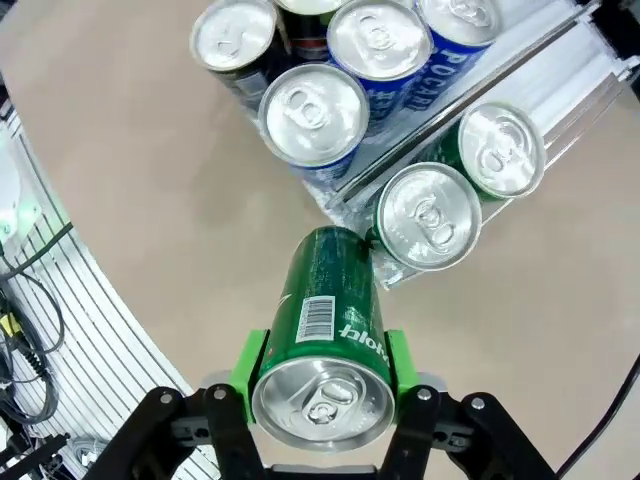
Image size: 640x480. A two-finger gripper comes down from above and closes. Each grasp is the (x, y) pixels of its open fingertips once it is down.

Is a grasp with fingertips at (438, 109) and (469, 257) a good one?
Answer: Yes

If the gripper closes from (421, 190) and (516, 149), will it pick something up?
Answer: No

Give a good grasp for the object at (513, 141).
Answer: [[415, 138], [488, 227]]

